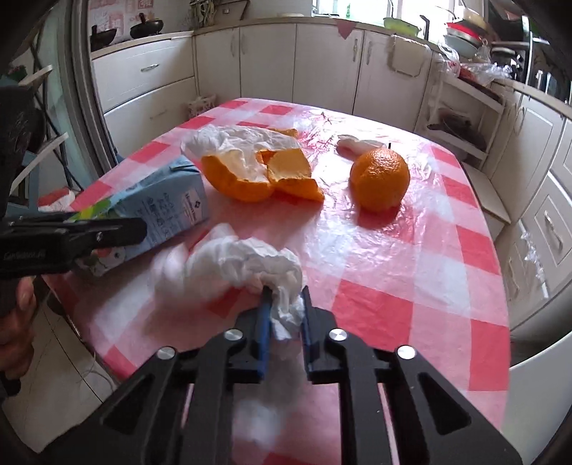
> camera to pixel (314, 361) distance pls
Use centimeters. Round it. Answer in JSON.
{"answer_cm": 7}
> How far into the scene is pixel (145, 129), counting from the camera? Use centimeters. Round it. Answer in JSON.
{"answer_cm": 102}
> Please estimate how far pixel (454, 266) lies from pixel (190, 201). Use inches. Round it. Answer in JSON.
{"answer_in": 9}
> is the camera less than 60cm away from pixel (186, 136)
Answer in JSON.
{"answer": true}
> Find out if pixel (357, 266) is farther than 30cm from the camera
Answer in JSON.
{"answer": false}
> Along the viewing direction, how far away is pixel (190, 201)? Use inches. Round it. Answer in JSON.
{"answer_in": 6}
